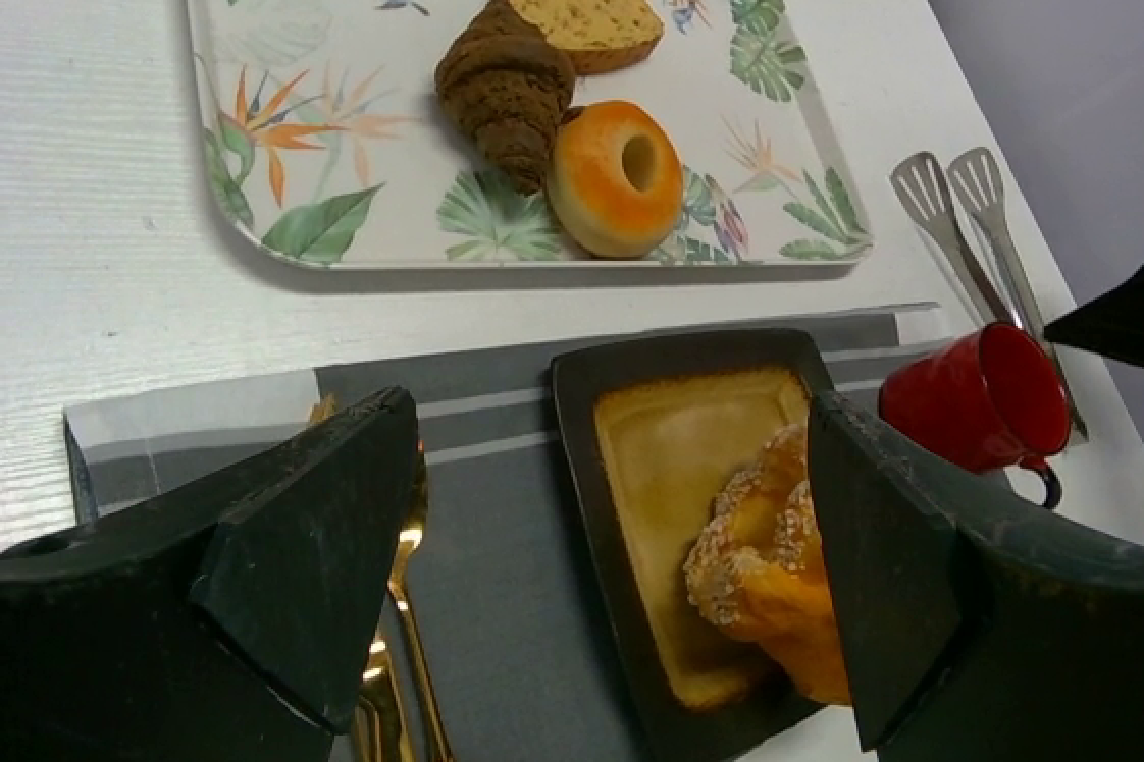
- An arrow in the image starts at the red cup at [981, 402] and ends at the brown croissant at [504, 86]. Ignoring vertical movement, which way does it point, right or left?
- Left
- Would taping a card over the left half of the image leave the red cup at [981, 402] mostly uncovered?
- Yes
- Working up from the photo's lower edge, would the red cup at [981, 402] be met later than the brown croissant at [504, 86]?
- No
